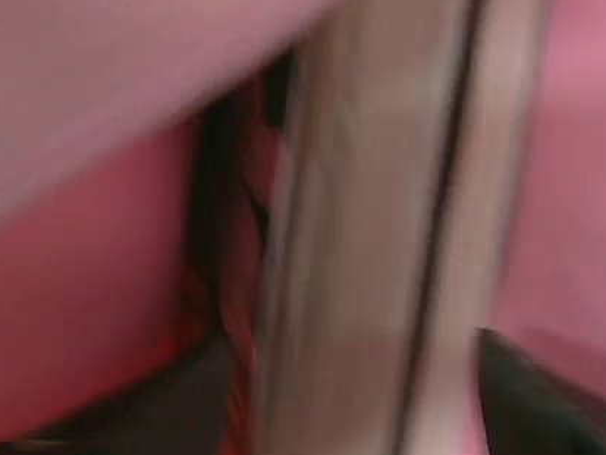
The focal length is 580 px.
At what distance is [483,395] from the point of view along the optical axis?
0.449 feet

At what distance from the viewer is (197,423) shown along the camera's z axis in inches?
4.75

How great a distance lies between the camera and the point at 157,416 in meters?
0.10

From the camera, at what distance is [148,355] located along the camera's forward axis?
0.17 meters

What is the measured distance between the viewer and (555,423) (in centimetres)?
8.6

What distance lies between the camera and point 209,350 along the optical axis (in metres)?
0.13

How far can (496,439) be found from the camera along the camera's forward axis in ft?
0.41

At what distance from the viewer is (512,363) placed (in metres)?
0.12

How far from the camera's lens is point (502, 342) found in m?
0.13
